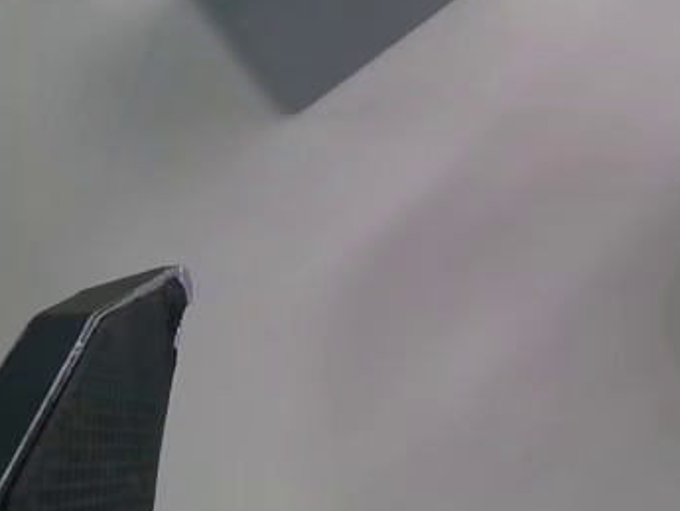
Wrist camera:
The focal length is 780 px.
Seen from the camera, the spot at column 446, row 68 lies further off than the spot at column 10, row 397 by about 14.3 cm.
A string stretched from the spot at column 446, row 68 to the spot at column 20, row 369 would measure 16.3 cm.
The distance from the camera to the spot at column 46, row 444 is 6.5 cm.
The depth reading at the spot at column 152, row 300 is 9.1 cm.
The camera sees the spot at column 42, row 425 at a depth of 6.5 cm.
